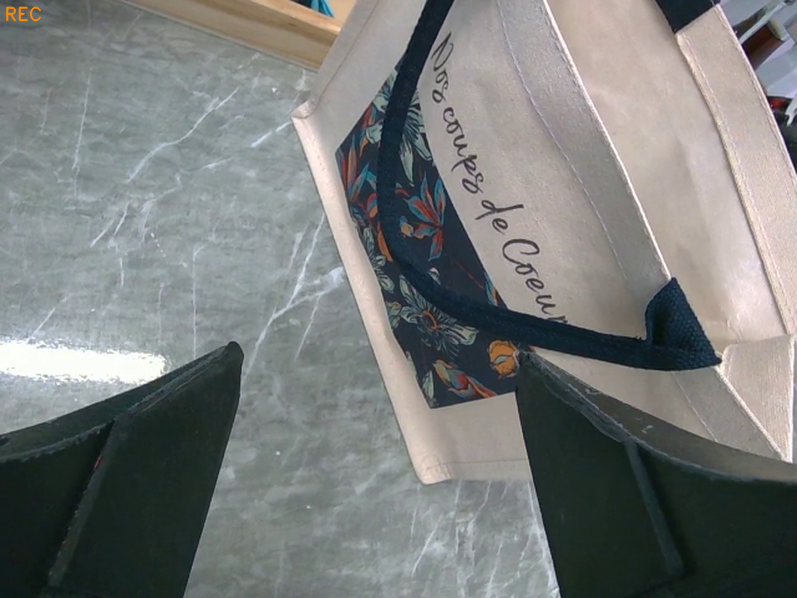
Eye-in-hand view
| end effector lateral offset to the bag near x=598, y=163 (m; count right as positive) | +0.084 |
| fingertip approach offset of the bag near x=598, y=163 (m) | 0.083 |
